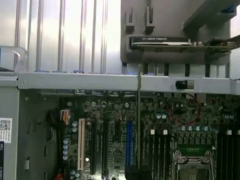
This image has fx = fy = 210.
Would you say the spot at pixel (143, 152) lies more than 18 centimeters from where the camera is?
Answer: Yes
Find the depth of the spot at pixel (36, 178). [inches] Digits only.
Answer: 10.5
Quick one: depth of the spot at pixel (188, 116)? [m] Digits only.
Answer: 0.363
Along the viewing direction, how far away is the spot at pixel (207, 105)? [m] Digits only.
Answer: 0.364
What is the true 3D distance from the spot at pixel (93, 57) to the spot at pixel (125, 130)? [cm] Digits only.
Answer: 14.7
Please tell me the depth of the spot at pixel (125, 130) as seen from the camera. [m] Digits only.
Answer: 0.360
